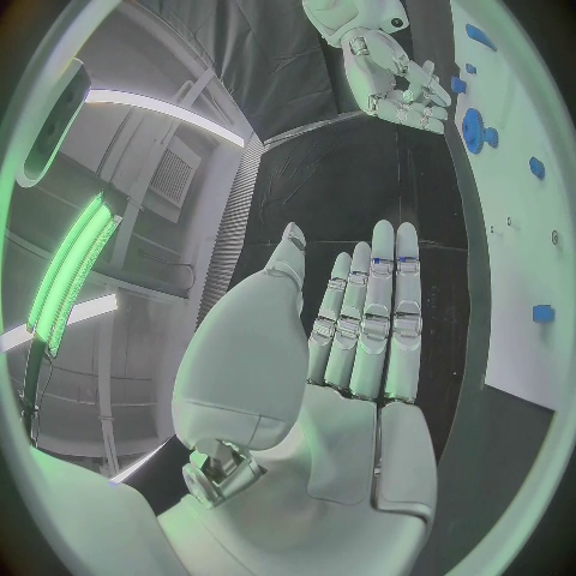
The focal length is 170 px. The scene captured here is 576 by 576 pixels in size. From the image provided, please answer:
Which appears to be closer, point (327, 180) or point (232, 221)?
point (327, 180)

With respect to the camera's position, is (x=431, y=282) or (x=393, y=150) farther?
(x=393, y=150)

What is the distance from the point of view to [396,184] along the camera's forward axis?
0.627 m

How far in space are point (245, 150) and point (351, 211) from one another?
1620 mm

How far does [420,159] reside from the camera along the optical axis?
0.556 meters

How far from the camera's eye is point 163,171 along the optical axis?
1539 mm

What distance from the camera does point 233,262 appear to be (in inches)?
51.97

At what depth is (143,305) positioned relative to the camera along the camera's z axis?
1.417m

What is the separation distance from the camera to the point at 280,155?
46.21 inches

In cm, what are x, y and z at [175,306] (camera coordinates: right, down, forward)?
(-140.6, 15.8, 170.8)

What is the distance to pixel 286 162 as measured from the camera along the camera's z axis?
1.113 meters

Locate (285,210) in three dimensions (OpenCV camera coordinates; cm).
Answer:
(-3.6, -42.7, 103.7)

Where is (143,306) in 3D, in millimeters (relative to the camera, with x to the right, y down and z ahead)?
(-1685, 148, 1415)

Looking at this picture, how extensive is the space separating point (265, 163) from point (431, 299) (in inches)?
56.53

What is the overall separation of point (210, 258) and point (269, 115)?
1.237 m

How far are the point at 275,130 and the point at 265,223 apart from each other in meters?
0.723

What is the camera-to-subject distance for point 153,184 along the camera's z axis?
4.828 feet

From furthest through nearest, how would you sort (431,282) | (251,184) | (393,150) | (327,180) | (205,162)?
1. (205,162)
2. (251,184)
3. (327,180)
4. (393,150)
5. (431,282)

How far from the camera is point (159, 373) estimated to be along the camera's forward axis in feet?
4.519

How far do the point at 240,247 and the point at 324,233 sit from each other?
0.747m

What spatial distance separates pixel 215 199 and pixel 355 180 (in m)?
1.666

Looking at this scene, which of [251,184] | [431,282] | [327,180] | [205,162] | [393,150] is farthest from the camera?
[205,162]

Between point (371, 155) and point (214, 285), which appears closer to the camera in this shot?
point (371, 155)
